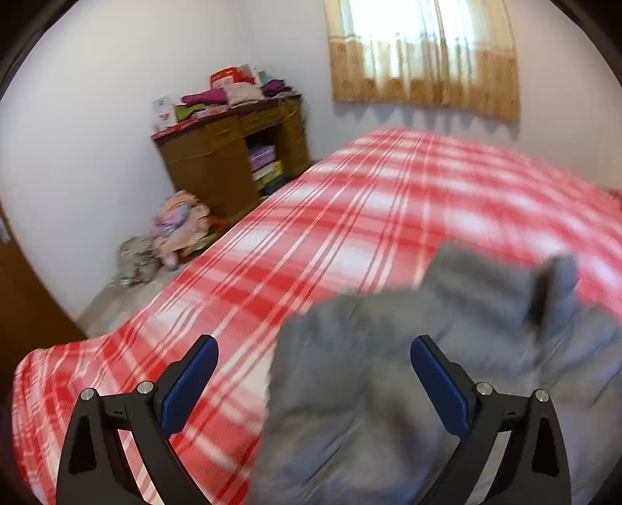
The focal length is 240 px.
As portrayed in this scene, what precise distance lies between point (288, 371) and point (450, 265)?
169mm

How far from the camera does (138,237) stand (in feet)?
4.48

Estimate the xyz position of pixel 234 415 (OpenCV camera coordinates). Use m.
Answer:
(-0.062, 0.115, 0.155)

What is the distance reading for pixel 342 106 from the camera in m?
1.66

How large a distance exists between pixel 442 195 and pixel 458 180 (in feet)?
0.36

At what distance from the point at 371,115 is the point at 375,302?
1.95 metres

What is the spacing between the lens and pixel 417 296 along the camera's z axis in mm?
184

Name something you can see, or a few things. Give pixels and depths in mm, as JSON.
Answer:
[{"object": "plaid bed", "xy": [331, 233], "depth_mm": 320}]

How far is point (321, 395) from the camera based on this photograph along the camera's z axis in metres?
0.13

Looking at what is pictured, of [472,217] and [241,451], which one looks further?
[472,217]

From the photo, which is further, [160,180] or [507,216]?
[160,180]

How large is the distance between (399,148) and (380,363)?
27.01 inches

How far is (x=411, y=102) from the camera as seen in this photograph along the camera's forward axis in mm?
1333

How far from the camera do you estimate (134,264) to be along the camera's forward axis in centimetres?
122.9

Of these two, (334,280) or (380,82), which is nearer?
(334,280)

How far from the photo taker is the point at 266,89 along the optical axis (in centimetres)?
149.6

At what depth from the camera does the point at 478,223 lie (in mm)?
305

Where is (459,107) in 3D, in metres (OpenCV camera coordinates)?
(1.034, -1.139, 1.176)
